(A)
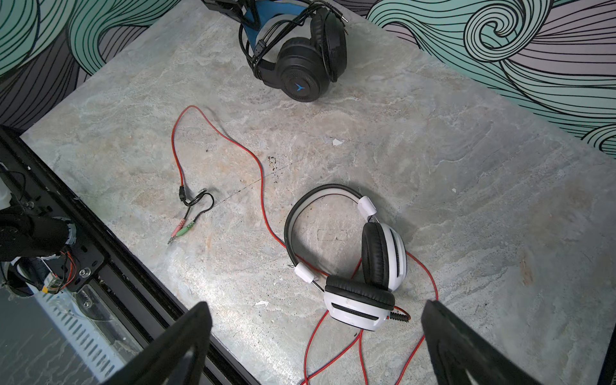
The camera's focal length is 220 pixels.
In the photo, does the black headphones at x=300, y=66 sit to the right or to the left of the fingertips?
left

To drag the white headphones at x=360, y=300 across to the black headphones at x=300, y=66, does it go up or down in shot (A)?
up

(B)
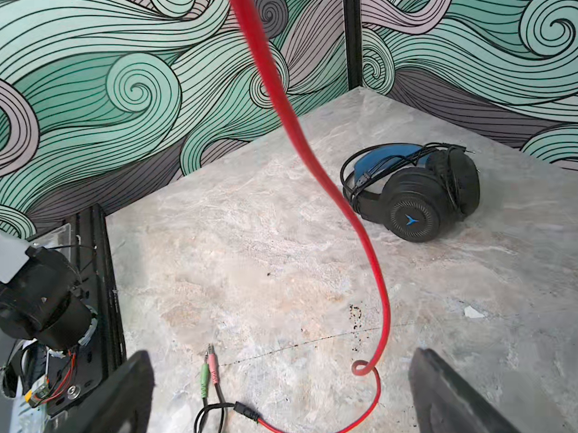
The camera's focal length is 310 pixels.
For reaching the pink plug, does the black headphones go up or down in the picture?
down

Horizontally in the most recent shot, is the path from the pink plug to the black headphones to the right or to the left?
right

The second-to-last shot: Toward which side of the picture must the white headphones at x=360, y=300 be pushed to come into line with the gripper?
left

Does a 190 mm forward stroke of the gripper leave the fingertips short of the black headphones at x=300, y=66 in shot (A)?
yes

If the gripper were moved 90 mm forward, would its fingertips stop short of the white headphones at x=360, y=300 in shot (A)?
yes

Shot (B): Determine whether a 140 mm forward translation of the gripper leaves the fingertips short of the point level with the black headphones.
yes

